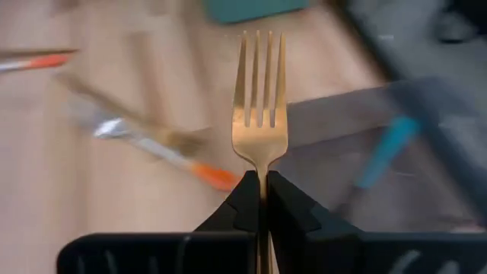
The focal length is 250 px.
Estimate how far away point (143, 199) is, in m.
0.24
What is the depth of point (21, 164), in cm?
24.9
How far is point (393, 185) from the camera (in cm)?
26.9
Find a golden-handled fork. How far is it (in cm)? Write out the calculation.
Position in the image: (259, 140)
Edge pixels: (236, 152), (284, 152)
Size in the image = 284 - 236 = 48 px
Real size ≈ 2.2 cm
Depth = focal length × real size / size in the image = 250 × 2.2 / 48 = 11.5 cm
